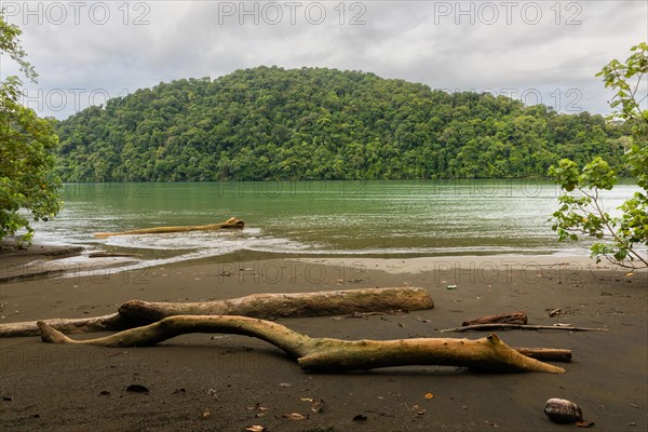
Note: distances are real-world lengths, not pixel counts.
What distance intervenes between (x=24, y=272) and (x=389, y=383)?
13.6 metres

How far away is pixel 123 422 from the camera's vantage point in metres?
3.81

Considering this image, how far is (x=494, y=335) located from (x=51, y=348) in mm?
5310

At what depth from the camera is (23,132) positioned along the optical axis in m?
15.4

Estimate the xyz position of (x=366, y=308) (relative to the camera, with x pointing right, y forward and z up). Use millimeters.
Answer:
(694, 7715, -1502)

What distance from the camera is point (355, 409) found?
13.8 feet

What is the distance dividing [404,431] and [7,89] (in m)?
14.1

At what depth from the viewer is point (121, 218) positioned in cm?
3872

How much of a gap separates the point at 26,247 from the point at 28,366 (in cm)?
1789

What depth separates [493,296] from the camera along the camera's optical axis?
31.5 ft

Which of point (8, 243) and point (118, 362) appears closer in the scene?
point (118, 362)

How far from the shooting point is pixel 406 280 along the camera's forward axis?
38.6 ft

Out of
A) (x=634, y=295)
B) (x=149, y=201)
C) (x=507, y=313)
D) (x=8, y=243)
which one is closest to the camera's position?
(x=507, y=313)

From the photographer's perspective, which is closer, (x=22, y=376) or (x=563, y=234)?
(x=22, y=376)

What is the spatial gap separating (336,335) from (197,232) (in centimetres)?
2202

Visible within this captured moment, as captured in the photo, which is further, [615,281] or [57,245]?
[57,245]

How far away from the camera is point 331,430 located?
3.80m

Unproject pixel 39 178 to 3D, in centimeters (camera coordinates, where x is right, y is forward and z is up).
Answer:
(-1056, 1761, 138)

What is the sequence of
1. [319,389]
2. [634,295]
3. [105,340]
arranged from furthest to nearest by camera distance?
[634,295]
[105,340]
[319,389]

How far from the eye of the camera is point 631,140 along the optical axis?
34.7ft

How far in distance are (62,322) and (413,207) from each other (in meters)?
41.6

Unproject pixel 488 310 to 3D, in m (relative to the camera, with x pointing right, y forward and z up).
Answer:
(2.84, 8.20, -1.63)

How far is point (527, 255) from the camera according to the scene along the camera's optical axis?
58.3 feet
